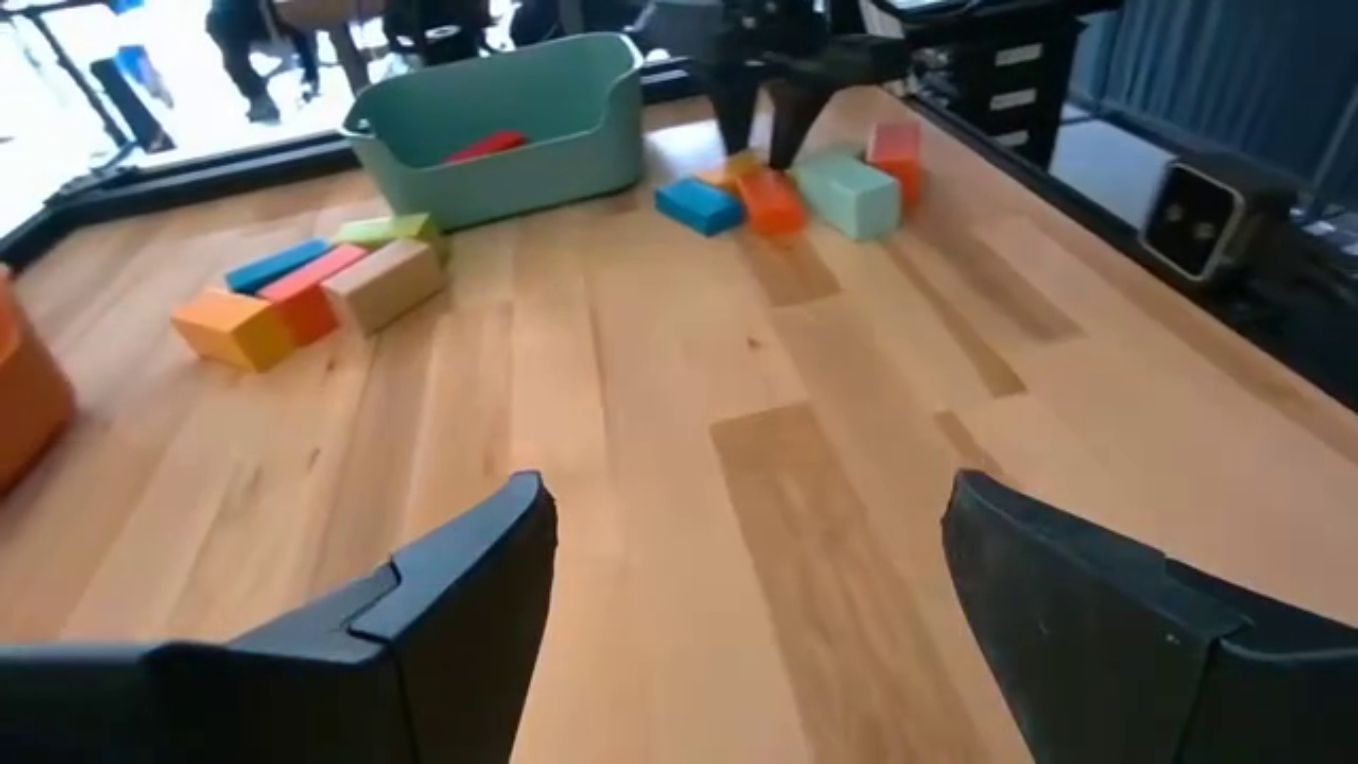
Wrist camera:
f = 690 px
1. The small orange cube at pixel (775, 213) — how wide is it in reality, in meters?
0.034 meters.
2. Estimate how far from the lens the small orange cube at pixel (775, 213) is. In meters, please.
0.421 meters.
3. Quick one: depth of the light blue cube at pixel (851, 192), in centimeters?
39.2 centimeters.
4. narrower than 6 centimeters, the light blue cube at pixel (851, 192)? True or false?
True.
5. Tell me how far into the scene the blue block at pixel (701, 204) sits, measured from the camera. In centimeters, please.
43.8 centimeters.
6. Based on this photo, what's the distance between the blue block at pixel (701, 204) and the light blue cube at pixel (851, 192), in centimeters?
9.7 centimeters.
